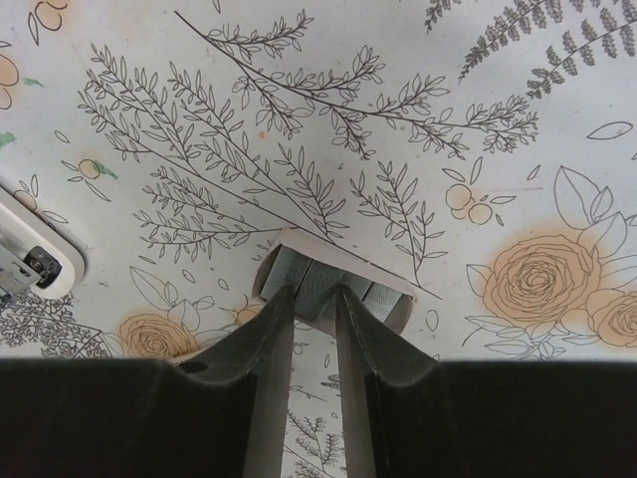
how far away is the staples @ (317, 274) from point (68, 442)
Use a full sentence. Taking depth into account, point (68, 442) and the staples @ (317, 274) are 12.7 centimeters apart.
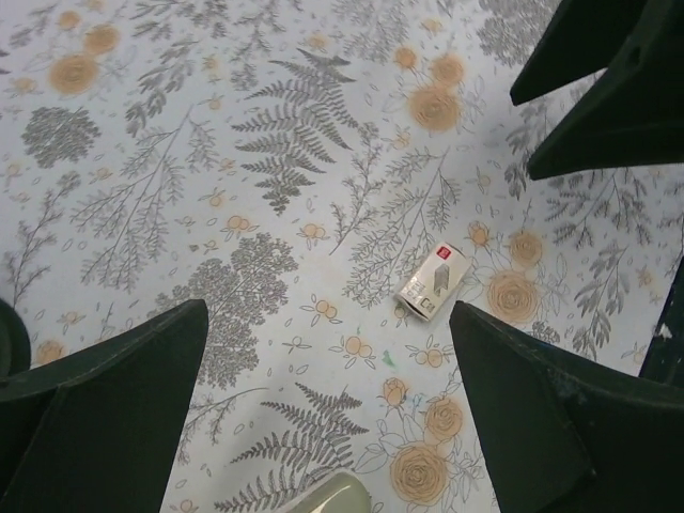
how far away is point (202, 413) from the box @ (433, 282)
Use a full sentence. Taking depth into account, the box @ (433, 282) and point (202, 413) are 18.8 centimeters apart.
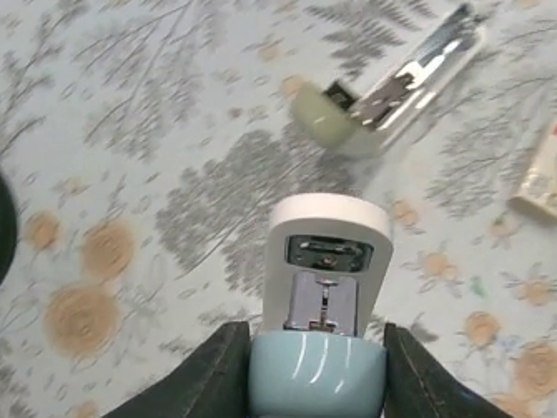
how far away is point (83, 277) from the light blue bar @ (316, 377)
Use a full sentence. Taking depth into account, the light blue bar @ (316, 377) and point (83, 277) are 27.1 centimeters apart.
